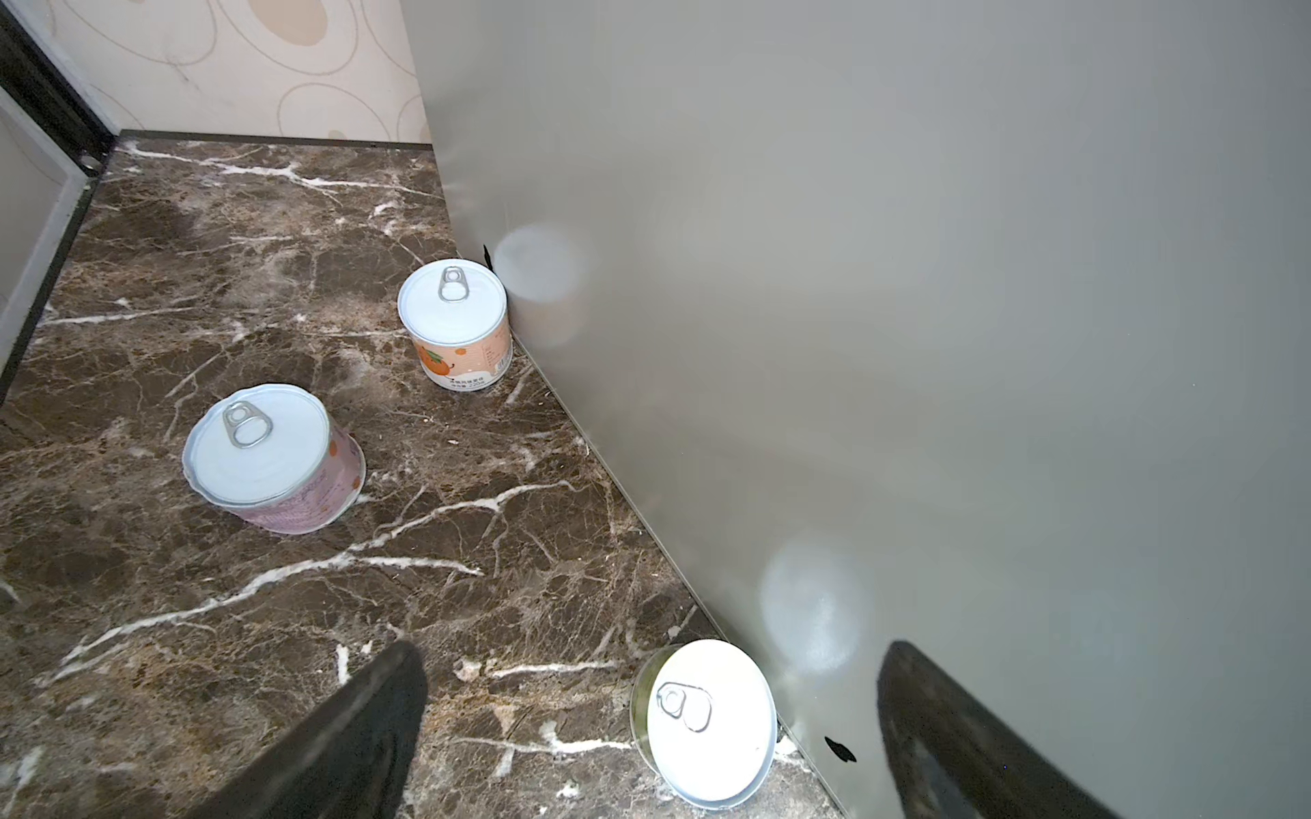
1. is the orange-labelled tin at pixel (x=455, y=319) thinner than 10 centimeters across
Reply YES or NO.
YES
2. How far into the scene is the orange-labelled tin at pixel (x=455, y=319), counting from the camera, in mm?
335 millimeters
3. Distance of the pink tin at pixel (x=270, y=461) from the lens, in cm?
27.2 centimeters
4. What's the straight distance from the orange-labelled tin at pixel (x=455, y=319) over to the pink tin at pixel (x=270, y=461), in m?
0.138 meters
